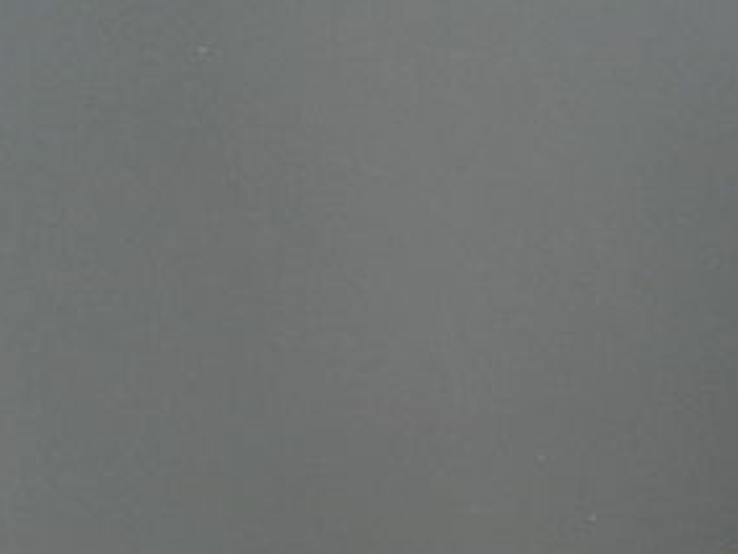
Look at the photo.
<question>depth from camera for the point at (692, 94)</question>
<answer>The camera is 47.6 centimeters from the point at (692, 94).</answer>
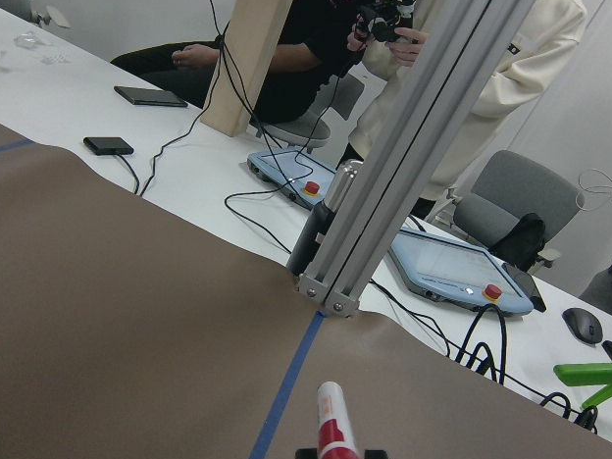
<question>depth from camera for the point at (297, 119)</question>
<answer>The camera is 159.3 centimeters from the point at (297, 119).</answer>
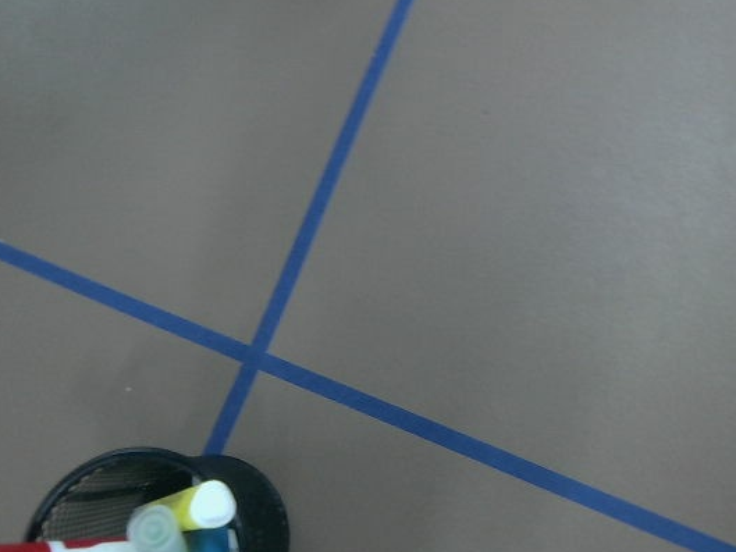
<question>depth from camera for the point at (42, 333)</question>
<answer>The camera is 36.6 centimeters from the point at (42, 333).</answer>
